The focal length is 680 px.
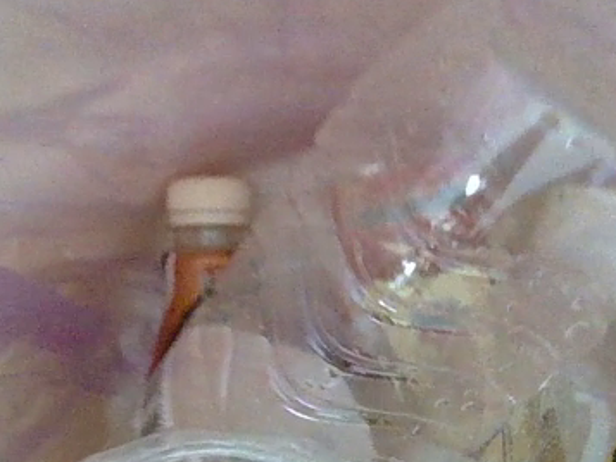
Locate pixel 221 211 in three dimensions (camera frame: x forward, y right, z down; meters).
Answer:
(0.252, -0.032, -0.007)

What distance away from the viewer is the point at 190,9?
0.13m

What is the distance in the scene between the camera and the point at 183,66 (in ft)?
0.49

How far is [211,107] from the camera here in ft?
0.58

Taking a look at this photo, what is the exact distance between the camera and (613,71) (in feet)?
0.44

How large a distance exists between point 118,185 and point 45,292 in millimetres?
44

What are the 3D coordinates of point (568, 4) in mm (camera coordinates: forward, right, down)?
(119, 44, -39)

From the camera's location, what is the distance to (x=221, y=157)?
220mm

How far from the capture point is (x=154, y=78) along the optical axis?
0.15 m

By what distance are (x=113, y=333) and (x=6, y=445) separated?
0.07m

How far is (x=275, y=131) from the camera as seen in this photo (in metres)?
0.21

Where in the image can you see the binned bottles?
(466,257)

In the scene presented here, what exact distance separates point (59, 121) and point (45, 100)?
0.01 meters

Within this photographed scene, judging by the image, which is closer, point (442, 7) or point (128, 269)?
point (442, 7)

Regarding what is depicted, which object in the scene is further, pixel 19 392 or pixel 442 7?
pixel 19 392

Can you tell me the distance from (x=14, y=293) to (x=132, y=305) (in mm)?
86

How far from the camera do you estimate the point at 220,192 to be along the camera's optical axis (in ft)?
0.83
